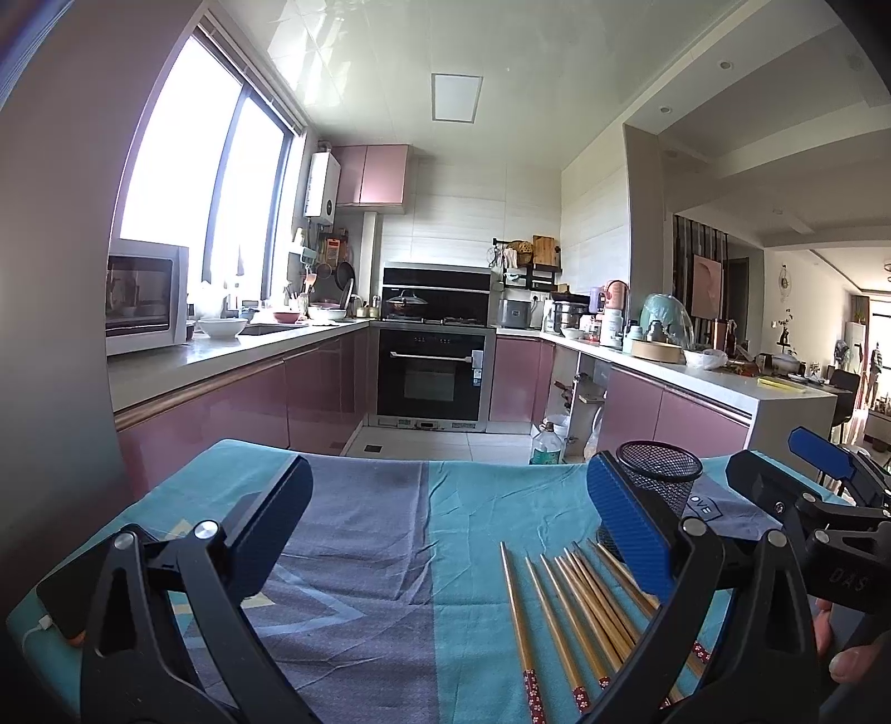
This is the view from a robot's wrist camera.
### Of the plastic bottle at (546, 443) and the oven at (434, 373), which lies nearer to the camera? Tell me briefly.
That's the plastic bottle.

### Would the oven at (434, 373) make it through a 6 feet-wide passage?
yes

